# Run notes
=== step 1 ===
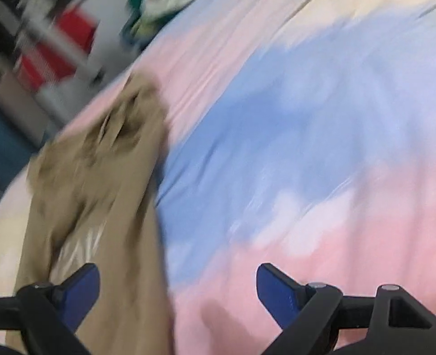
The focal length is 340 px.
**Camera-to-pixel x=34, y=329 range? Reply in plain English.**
It's 6.3 centimeters away.

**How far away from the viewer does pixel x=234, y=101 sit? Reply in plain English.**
36.3 centimeters or so.

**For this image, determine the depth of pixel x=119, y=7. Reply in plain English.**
163.6 centimeters, roughly.

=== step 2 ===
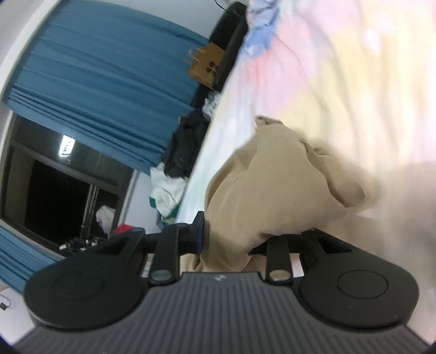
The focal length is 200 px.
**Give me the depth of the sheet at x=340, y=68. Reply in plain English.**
19.5 centimeters or so.

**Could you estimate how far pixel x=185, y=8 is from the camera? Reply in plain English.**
Pixel x=185, y=8 sits about 122.3 centimeters away.

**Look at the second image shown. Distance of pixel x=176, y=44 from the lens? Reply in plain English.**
Estimated at 149.8 centimeters.

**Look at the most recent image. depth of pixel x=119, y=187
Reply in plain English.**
Maybe 169.1 centimeters.

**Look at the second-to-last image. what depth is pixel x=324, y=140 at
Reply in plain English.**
Its depth is about 25.5 centimeters.

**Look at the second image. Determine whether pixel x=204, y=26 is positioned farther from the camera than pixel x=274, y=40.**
yes

